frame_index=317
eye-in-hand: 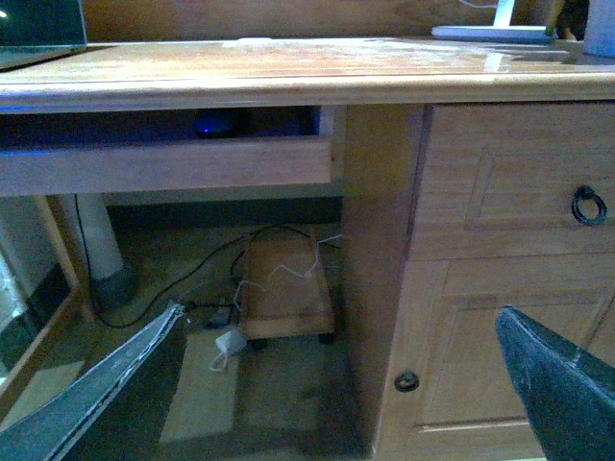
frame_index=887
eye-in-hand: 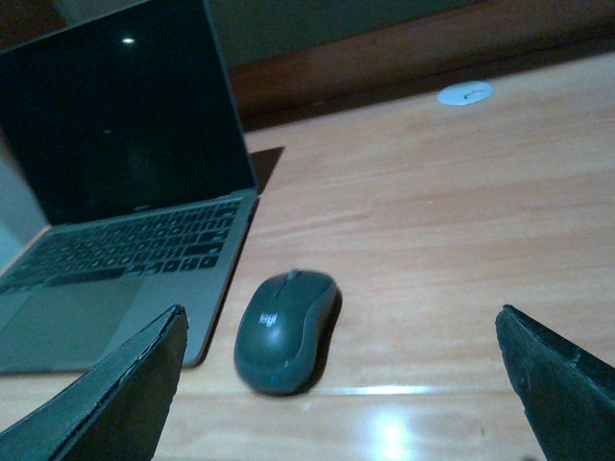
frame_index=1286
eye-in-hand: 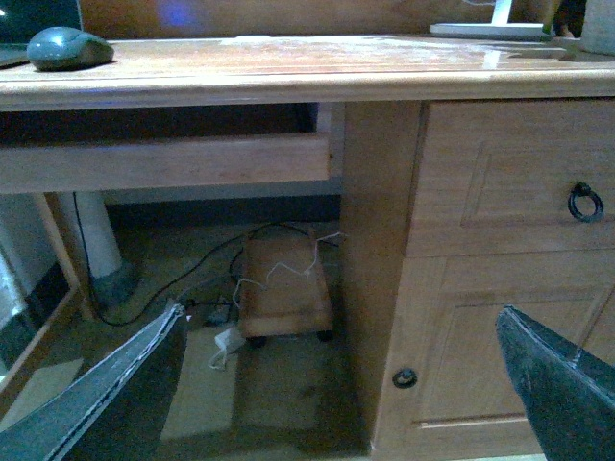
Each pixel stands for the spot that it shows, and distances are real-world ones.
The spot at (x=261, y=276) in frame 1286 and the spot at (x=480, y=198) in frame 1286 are 864 mm apart.
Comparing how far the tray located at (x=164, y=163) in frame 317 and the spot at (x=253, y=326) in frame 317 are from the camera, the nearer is the tray located at (x=164, y=163) in frame 317.
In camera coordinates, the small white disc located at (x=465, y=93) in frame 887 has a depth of 475 mm.
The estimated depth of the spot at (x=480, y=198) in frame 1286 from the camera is 445 mm.
